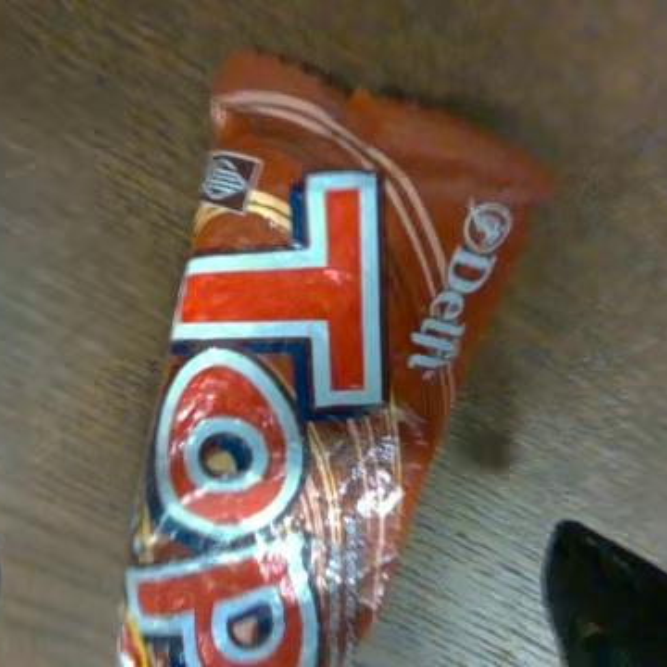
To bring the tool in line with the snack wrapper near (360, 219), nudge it right.
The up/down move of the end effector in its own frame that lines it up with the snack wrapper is 5 cm up.
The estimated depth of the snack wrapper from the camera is 9 cm.
